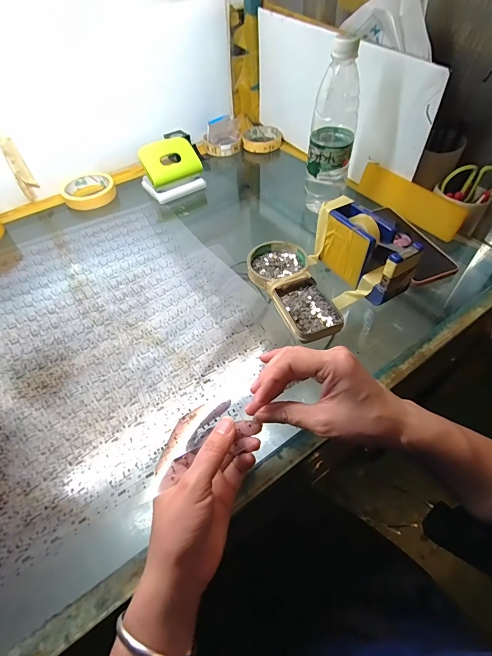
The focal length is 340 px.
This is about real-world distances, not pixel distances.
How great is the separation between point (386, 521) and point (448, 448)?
0.920 m

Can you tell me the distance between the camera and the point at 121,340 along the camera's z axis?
0.416 metres

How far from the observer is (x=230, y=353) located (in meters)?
0.345

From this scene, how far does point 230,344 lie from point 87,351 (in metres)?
0.185

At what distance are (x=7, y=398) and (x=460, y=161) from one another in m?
0.760

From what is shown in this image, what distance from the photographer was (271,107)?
0.746 metres

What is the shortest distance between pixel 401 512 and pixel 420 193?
909 mm

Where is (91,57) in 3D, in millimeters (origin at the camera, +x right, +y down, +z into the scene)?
(-287, -500, 630)

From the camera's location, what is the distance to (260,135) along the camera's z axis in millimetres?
793

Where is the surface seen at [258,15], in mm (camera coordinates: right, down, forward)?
(24, -600, 654)

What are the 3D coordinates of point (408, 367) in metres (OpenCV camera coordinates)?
(0.185, 0.045, 0.387)

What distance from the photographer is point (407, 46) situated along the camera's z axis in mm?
516

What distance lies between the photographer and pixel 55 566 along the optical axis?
259 mm

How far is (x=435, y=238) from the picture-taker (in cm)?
52.9

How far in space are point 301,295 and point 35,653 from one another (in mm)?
413

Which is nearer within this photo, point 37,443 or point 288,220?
point 37,443

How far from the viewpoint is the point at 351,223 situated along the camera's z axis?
418mm

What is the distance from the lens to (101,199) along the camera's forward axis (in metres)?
0.644

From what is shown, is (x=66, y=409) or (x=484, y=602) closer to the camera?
(x=66, y=409)

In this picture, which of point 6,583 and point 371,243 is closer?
point 6,583

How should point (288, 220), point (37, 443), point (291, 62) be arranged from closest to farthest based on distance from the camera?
point (37, 443) → point (291, 62) → point (288, 220)

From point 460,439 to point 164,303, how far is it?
0.350 meters

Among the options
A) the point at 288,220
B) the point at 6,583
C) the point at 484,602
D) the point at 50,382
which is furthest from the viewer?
the point at 288,220
